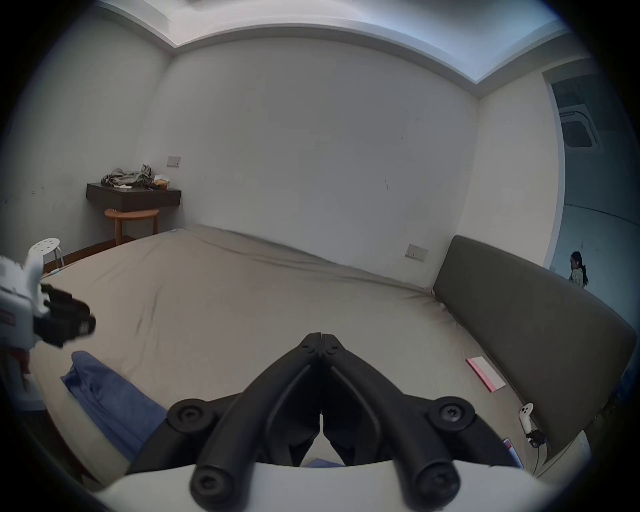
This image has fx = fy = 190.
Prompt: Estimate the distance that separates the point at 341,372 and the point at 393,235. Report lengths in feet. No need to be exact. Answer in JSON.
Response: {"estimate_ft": 4}

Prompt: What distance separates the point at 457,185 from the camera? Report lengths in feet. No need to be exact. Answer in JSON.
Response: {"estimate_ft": 4}

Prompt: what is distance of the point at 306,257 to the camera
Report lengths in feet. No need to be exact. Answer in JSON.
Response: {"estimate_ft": 4}

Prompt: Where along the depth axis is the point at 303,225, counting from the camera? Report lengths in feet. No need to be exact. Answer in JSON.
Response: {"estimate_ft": 4}

